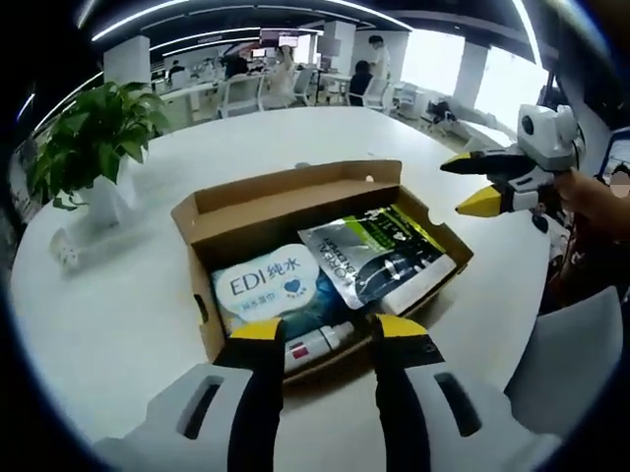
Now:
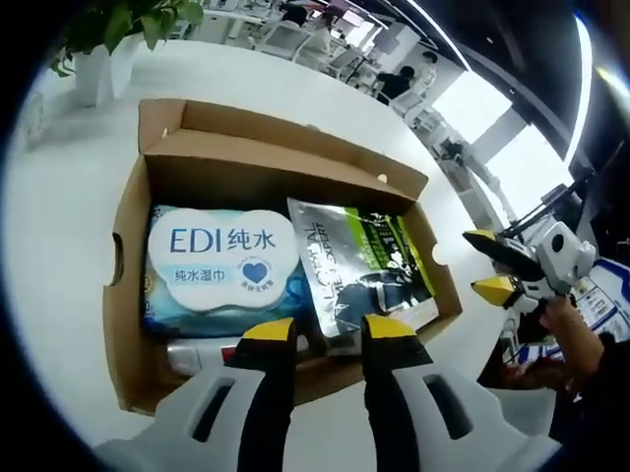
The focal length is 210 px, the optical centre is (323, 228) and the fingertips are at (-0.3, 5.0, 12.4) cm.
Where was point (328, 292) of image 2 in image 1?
[347, 280]
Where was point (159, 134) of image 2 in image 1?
[191, 226]
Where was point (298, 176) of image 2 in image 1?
[299, 212]
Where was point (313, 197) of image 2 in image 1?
[317, 220]
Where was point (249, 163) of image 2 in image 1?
[262, 220]
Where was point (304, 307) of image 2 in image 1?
[334, 296]
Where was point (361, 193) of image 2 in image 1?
[353, 200]
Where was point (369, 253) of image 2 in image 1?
[373, 242]
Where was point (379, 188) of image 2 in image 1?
[367, 190]
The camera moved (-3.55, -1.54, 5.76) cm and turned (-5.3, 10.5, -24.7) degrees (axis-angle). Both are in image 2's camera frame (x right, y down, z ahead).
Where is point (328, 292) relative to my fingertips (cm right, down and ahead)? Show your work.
Match in image 1: (347, 280)
Lens distortion: small
With the camera's turn undone = (347, 280) rotated by (5.3, -10.5, 24.7) degrees = (290, 258)
Disparity in x = 290 - 328 = -38 px
Pixels from centre = 290 - 323 = -33 px
Depth = (focal length × move right - pixels from centre × move ahead) / disparity = (210 × (-3.55) - (-33) × 5.76) / (-38) = (-745.5 - (-190.08)) / (-38) = -555.42 / (-38) = 14.6 cm
Right of the camera ≈ 0.3 cm
Down from the camera ≈ 4.6 cm
Offset = (right, down, depth) - fingertips = (0.3, 4.6, 14.6) - (-0.3, 5.0, 12.4) = (0.6, -0.4, 2.2) cm
Between the fingers? no
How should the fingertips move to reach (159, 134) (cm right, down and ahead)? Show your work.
Match in image 1: (191, 226)
Lens distortion: too large to triangulate
Estimated depth ≈ 13.1 cm
Right of the camera ≈ -14.9 cm
Down from the camera ≈ -8.6 cm
Offset = (right, down, depth) - fingertips = (-14.9, -8.6, 13.1) - (-0.3, 5.0, 12.4) = (-14.6, -13.6, 0.7) cm
Between the fingers? no
